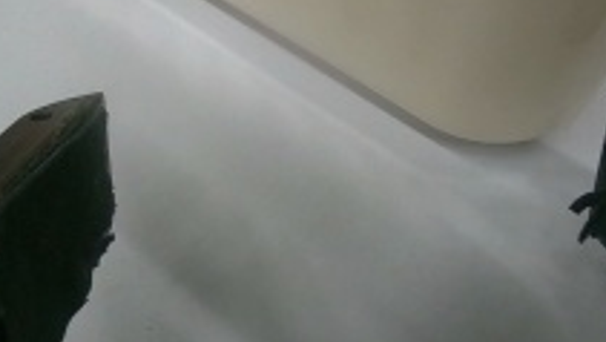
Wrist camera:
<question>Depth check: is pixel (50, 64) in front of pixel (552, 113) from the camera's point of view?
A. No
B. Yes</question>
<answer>A</answer>
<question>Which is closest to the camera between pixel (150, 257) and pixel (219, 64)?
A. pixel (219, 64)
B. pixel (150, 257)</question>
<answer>B</answer>
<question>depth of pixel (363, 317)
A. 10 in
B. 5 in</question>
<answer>B</answer>
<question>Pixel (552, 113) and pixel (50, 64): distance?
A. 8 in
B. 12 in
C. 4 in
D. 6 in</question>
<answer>C</answer>
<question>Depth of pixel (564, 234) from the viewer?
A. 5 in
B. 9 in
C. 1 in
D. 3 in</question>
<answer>A</answer>
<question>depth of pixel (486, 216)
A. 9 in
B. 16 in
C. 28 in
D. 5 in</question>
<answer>D</answer>
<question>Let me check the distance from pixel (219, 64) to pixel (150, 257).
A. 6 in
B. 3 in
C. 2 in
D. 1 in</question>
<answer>C</answer>
